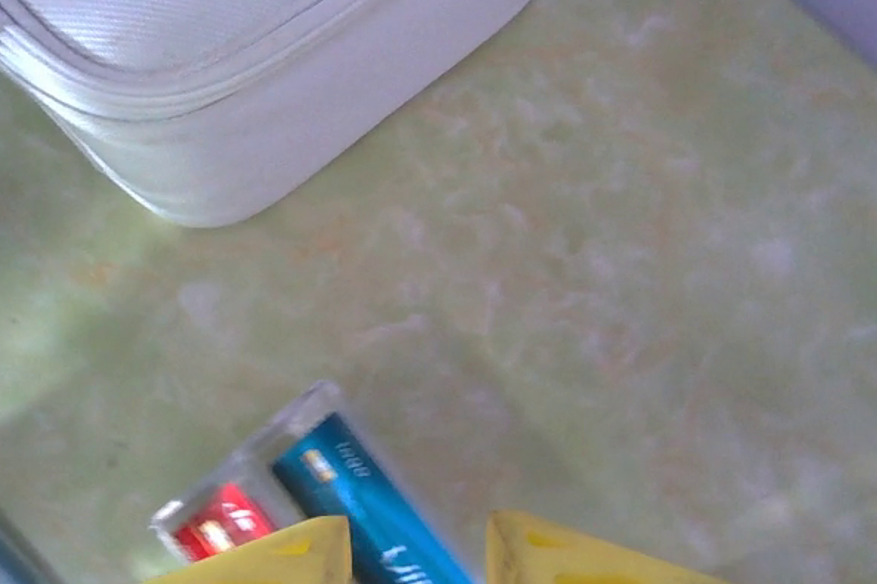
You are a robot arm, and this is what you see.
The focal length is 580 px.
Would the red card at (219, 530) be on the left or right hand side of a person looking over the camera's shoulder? Left
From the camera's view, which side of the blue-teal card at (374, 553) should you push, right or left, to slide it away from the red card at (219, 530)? Left
